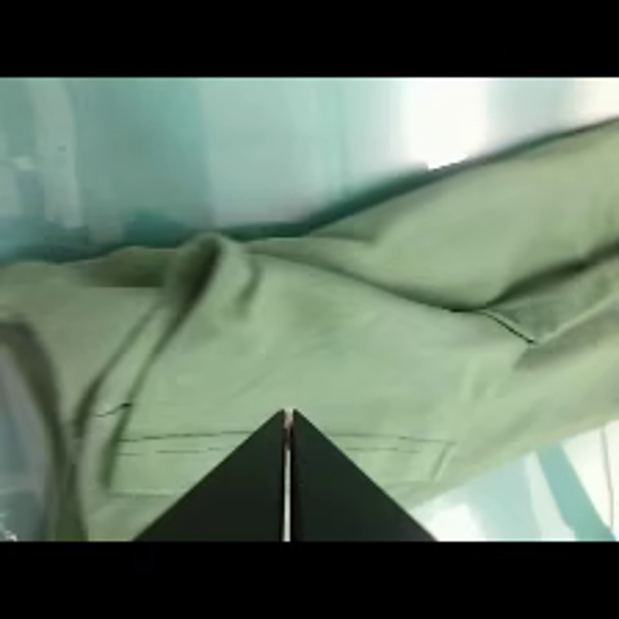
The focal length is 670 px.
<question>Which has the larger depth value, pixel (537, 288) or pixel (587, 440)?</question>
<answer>Pixel (587, 440) is further away.</answer>
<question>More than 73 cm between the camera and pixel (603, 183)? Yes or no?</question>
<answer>No</answer>
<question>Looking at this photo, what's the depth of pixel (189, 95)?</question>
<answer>About 25.9 cm from the camera.</answer>
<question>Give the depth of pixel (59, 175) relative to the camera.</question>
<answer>Roughly 24.6 cm from the viewpoint.</answer>
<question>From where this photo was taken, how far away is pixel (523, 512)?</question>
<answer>I'd estimate 42.8 cm.</answer>
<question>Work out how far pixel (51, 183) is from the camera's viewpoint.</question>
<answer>Roughly 24.5 cm from the viewpoint.</answer>
